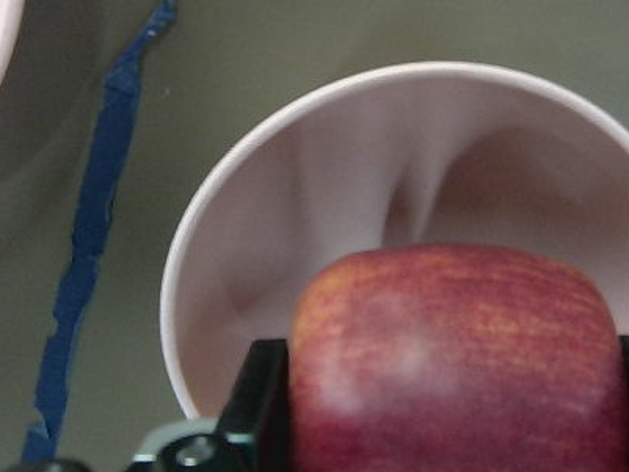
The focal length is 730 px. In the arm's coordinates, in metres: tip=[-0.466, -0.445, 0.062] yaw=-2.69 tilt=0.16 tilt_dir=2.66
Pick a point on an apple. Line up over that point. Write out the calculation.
Apple: at (460, 411)
Going straight down, the gripper lands at: (451, 375)
Offset right in the image ≈ -0.003 m
Offset up in the image ≈ 0.012 m (measured in the arm's xy plane; from this camera angle, the point appears below the landing spot)
Image right, in the arm's axes = (cos(yaw), sin(yaw)) = (cos(-2.69), sin(-2.69)) = (-0.900, -0.436)
Image up, in the arm's axes = (-sin(yaw), cos(yaw)) = (0.436, -0.900)
Move = offset right × image right + offset up × image up = -0.003 × (-0.900, -0.436) + 0.012 × (0.436, -0.900) = (0.008, -0.009) m
Goal = tip + move = (-0.466, -0.445) + (0.008, -0.009) = (-0.458, -0.454) m
Length of the move = √(0.008² + (-0.009)²) = 0.012 m
Lined up before the move (within 0.02 m)? 0.012 < 0.02, so yes
